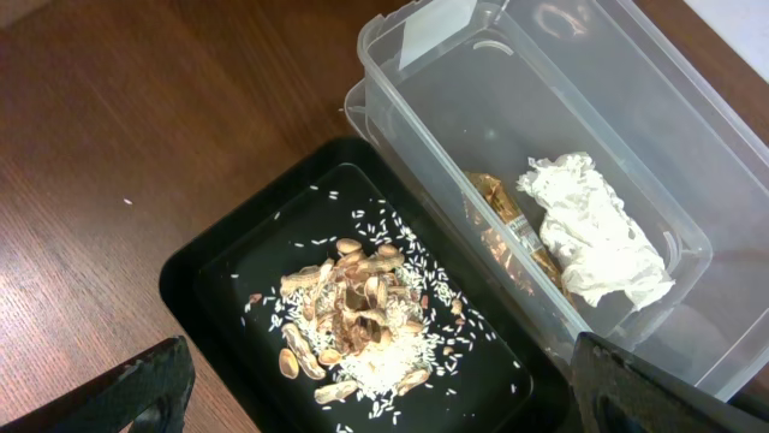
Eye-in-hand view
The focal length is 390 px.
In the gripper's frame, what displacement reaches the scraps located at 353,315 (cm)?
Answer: It's 2.5 centimetres to the left, 13.0 centimetres down and 16.9 centimetres forward.
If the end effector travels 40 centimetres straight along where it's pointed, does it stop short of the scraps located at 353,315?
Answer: no
